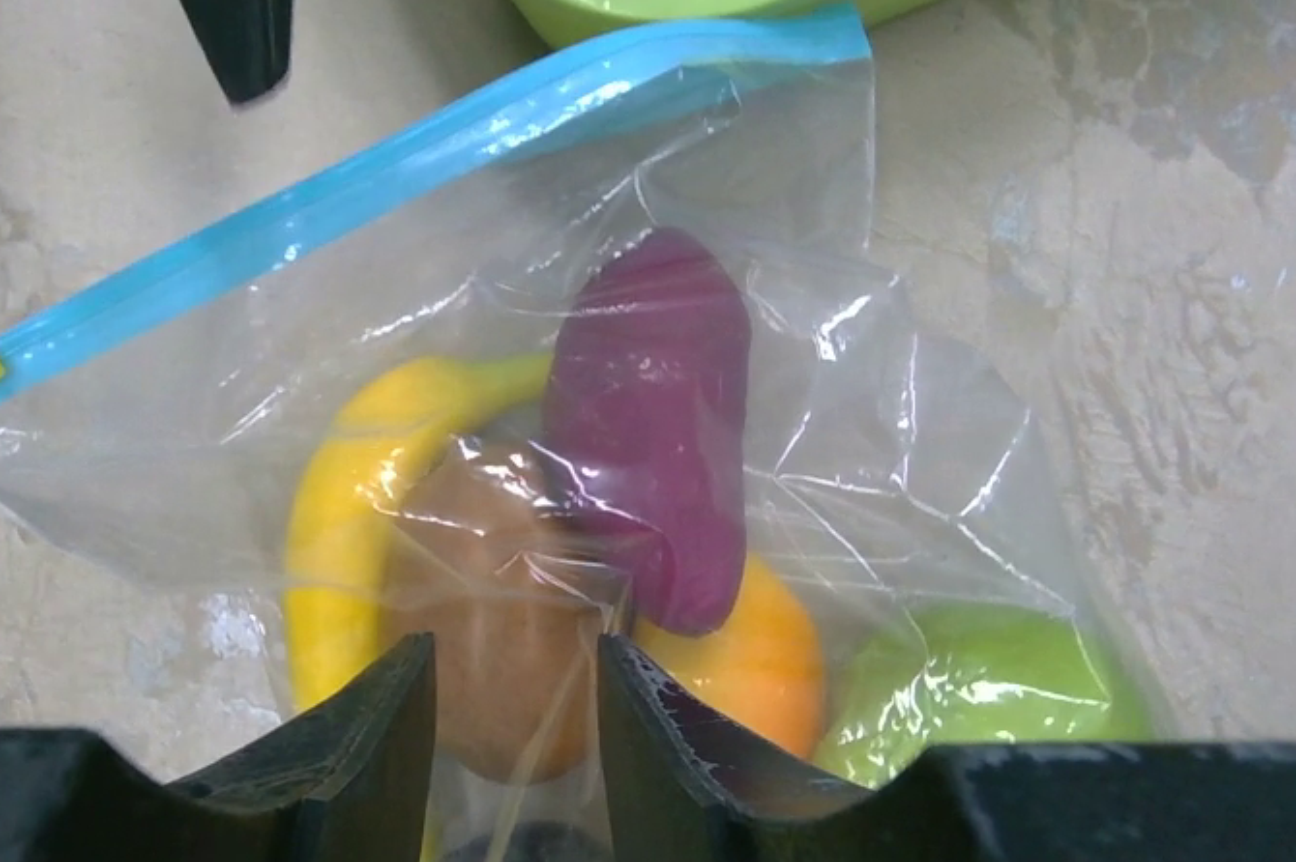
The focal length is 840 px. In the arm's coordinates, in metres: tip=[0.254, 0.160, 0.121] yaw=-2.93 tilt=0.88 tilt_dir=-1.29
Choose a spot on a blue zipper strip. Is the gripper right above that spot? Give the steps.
Blue zipper strip: at (498, 120)
Spot straight below the gripper: (535, 619)
Error right in the image ≈ -0.003 m
Error up in the image ≈ 0.104 m
Image right, in the arm's axes = (cos(yaw), sin(yaw)) = (cos(-2.93), sin(-2.93)) = (-0.978, -0.210)
Image up, in the arm's axes = (-sin(yaw), cos(yaw)) = (0.210, -0.978)
Move = error right × image right + error up × image up = -0.003 × (-0.978, -0.210) + 0.104 × (0.210, -0.978) = (0.025, -0.101) m
Goal = tip + move = (0.254, 0.160) + (0.025, -0.101) = (0.279, 0.059) m
Length of the move = √(0.025² + (-0.101)²) = 0.104 m
Lined up (within 0.02 m)? 0.104 ≥ 0.02, so no
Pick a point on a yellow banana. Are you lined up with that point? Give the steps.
Yellow banana: at (436, 399)
Spot straight below the gripper: (535, 619)
Error right in the image ≈ -0.028 m
Error up in the image ≈ 0.059 m
Image right, in the arm's axes = (cos(yaw), sin(yaw)) = (cos(-2.93), sin(-2.93)) = (-0.978, -0.210)
Image up, in the arm's axes = (-sin(yaw), cos(yaw)) = (0.210, -0.978)
Move = error right × image right + error up × image up = -0.028 × (-0.978, -0.210) + 0.059 × (0.210, -0.978) = (0.040, -0.052) m
Goal = tip + move = (0.254, 0.160) + (0.040, -0.052) = (0.294, 0.108) m
Length of the move = √(0.040² + (-0.052)²) = 0.066 m
Lined up (within 0.02 m)? 0.066 ≥ 0.02, so no
